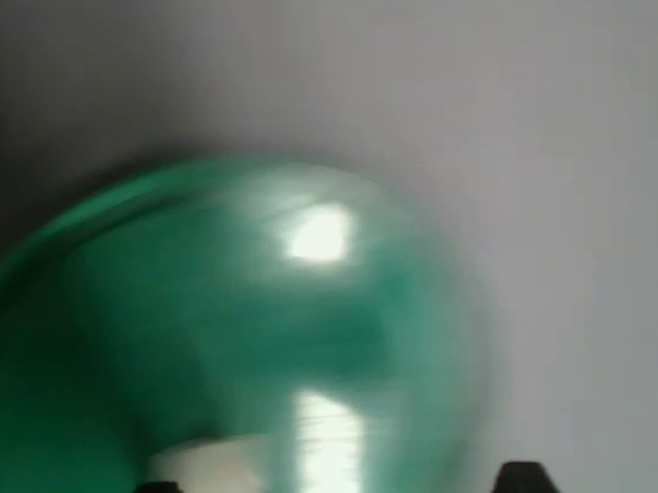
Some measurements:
How far is the surface at (391, 454) to the surface at (366, 438) in inches?
Estimated: 0.3 inches.
Find the whitish block. Give the pixel, then the depth in inches. Not visible? Then just say "None".
(215, 479), 5.7 inches
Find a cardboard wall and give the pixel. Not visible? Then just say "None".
None
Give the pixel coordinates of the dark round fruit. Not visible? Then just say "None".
None
